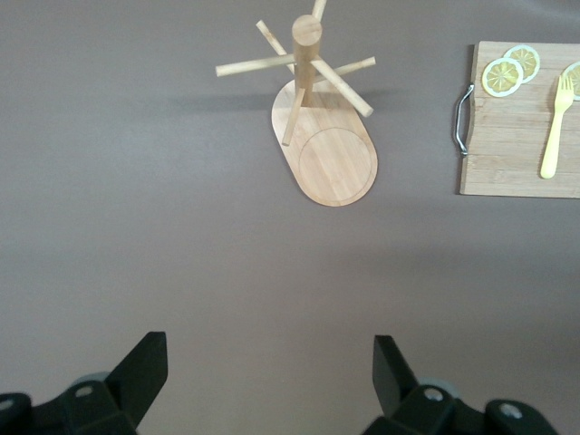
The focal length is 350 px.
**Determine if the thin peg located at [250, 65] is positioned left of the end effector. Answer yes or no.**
Yes.

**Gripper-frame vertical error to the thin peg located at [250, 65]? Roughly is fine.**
It's 8 in up.

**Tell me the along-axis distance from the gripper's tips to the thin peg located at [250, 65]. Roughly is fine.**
Close to 7 in.

